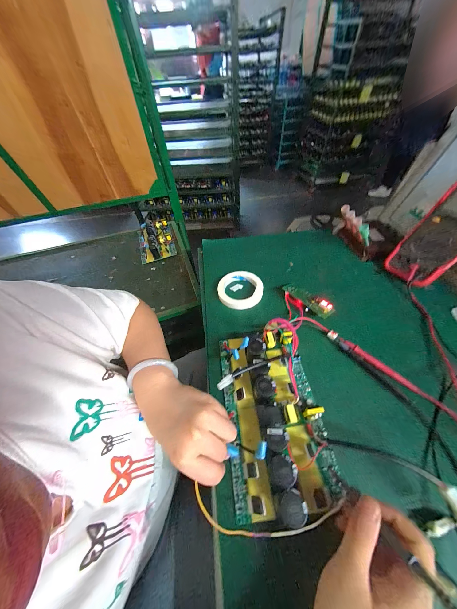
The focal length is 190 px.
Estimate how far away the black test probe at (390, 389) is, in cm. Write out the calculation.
Endpoints: (337, 339), (431, 425)
Physical span ~ 20.7 cm
Span in pixels = sqrt((431 - 337)**2 + (425 - 339)**2) = 127 px
Distance = focal length * physical span / span in pixels = 190 * 20.7 / 127 = 31.0 cm
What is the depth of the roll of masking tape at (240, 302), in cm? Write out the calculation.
Endpoints: (217, 290), (263, 290)
Physical span ~ 10.8 cm
Span in pixels = 263 - 217 = 46 px
Distance = focal length * physical span / span in pixels = 190 * 10.8 / 46 = 44.6 cm
